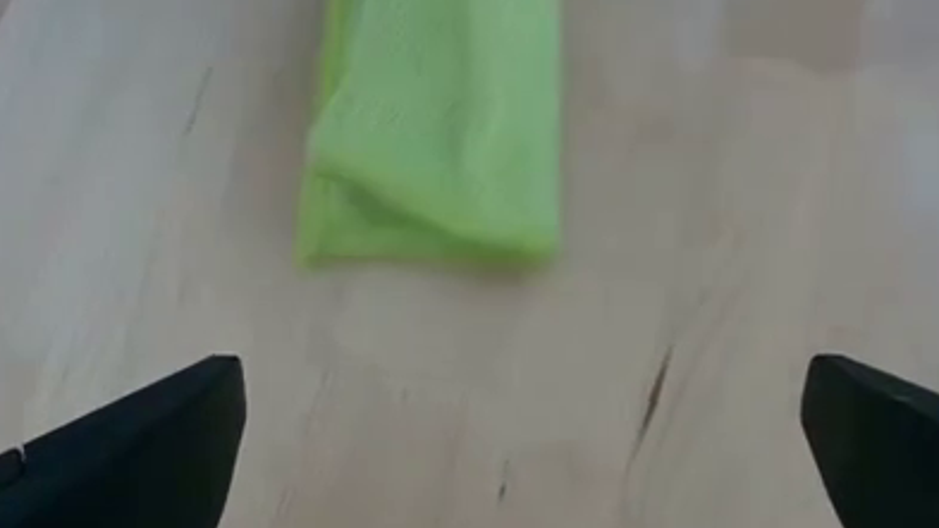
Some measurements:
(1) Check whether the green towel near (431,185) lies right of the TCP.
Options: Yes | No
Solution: No
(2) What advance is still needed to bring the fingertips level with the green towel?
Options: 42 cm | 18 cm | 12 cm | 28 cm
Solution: 12 cm
